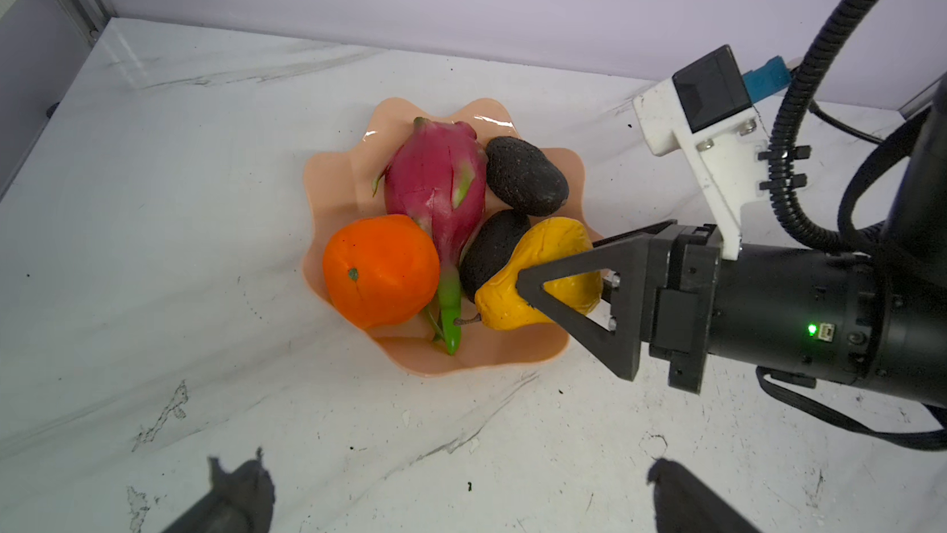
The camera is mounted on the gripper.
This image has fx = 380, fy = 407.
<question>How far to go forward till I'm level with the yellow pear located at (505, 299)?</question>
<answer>13.9 centimetres</answer>
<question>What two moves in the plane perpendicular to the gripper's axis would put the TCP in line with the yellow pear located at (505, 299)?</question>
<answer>2.3 centimetres to the right, 3.5 centimetres down</answer>
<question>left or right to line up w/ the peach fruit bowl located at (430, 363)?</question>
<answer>left</answer>
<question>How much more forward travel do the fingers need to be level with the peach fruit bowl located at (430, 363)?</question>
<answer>14.4 centimetres</answer>
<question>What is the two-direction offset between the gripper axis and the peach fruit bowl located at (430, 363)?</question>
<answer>2.6 centimetres to the left, 8.6 centimetres down</answer>
